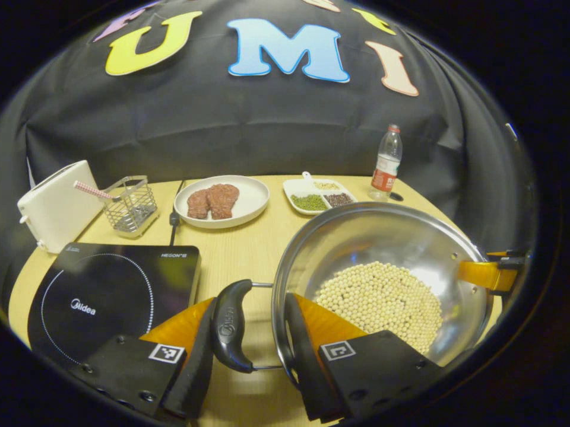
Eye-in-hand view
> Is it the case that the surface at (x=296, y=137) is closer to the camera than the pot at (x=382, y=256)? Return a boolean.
false
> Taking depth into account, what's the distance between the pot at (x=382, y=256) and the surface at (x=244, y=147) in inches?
about 18.7 inches
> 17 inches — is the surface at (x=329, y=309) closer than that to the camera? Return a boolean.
true
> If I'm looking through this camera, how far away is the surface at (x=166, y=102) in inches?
about 14.8 inches
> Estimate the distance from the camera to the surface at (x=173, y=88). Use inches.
about 14.0 inches
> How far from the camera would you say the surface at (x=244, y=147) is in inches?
about 20.4 inches
